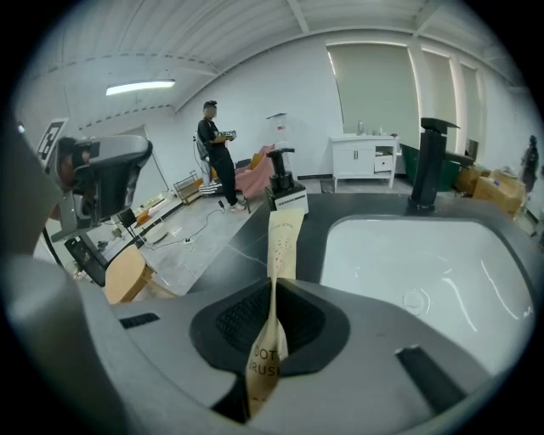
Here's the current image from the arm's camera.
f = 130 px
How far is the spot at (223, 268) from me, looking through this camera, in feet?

Approx. 0.7 feet.

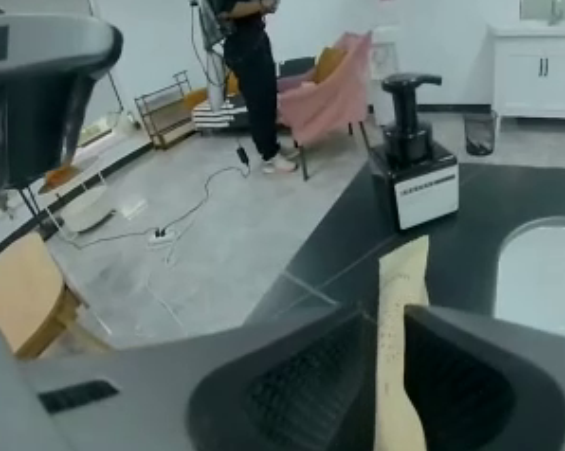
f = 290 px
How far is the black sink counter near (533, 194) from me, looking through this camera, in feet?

Approx. 0.7 feet.

